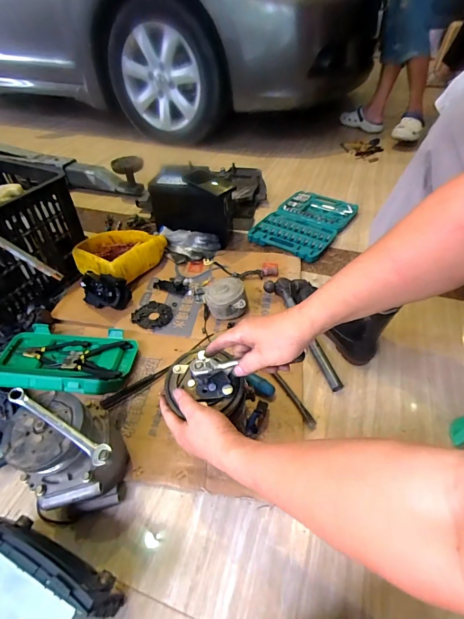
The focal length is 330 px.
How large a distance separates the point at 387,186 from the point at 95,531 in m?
1.570

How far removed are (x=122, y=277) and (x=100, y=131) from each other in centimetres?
183.4

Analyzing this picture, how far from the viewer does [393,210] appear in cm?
56.2

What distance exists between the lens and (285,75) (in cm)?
151.6

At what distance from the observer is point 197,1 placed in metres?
1.361

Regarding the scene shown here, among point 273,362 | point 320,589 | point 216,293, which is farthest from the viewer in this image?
point 216,293

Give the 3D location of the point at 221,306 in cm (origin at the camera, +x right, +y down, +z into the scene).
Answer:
(-2.6, -0.6, 80.0)

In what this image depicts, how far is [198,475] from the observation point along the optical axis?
572mm

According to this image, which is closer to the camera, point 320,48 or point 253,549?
point 253,549

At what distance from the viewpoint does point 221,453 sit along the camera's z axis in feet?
1.226

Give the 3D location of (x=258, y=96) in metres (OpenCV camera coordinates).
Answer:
(0.120, -0.969, 1.512)

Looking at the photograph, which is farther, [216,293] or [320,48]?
[320,48]

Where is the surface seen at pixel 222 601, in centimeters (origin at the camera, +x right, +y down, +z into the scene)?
(-1.4, 40.8, 46.5)

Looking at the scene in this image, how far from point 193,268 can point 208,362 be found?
59.1cm

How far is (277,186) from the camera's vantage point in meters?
1.506

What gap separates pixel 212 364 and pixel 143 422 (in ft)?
0.946

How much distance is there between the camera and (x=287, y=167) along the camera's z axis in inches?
64.43

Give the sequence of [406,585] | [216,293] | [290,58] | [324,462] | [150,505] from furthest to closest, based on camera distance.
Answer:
1. [290,58]
2. [216,293]
3. [150,505]
4. [324,462]
5. [406,585]

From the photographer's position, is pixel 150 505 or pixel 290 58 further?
pixel 290 58

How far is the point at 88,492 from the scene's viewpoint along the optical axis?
473 millimetres

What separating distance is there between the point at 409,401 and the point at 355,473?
1.690 feet

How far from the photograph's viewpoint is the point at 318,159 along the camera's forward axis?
1.723 m

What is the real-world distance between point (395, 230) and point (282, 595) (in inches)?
20.15
